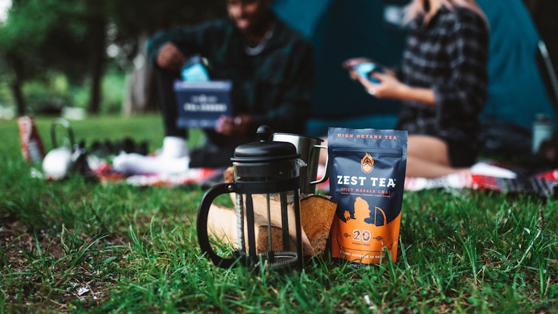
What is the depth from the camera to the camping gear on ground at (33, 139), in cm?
262.9
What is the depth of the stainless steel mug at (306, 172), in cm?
124.7
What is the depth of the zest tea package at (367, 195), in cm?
115.5
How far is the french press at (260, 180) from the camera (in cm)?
106.9
